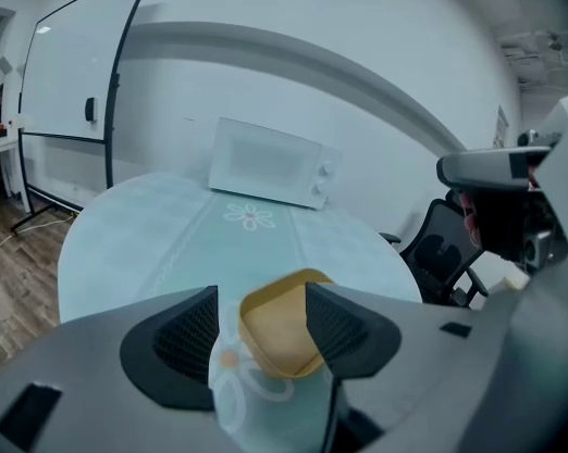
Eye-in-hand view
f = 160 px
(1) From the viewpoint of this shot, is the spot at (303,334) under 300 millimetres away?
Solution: yes
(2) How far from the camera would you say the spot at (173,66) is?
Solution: 516 millimetres
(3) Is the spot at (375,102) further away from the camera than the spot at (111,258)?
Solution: yes
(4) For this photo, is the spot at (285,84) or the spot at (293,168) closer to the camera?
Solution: the spot at (293,168)
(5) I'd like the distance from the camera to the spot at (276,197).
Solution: 593 millimetres
